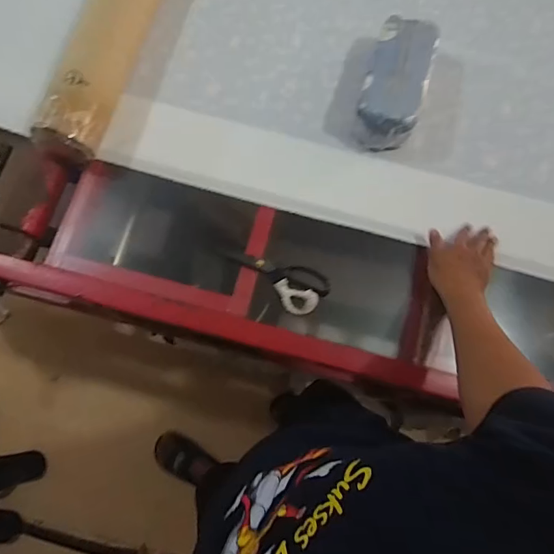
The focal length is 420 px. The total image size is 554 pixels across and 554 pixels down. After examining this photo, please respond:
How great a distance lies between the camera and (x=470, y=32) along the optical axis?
847 mm

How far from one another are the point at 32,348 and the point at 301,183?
4.373 feet

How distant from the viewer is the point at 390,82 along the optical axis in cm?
74.7

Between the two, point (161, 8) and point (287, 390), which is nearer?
point (161, 8)

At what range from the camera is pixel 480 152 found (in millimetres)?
803

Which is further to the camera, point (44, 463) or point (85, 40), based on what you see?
point (44, 463)

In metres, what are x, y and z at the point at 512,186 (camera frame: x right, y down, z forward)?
(0.428, -0.164, 0.758)

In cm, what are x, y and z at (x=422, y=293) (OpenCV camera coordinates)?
(25.5, 2.9, 73.1)

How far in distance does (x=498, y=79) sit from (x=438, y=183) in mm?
225

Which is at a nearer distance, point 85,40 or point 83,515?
point 85,40

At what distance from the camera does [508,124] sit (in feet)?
2.54

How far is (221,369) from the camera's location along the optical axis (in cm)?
153.4

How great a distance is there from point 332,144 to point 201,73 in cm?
29.0

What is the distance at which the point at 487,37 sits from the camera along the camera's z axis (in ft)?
2.71

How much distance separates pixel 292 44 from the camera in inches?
32.65

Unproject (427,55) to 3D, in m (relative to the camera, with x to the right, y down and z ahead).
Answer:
(0.270, -0.395, 0.745)

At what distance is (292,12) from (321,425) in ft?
2.62

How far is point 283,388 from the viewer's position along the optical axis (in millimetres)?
1451

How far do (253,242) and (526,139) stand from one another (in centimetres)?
54.0

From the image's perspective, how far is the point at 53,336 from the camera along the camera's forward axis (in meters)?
1.61

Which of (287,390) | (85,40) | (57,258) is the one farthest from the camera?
(287,390)

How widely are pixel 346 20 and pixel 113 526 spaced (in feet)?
5.54

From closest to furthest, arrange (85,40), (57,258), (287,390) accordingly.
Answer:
(57,258) < (85,40) < (287,390)
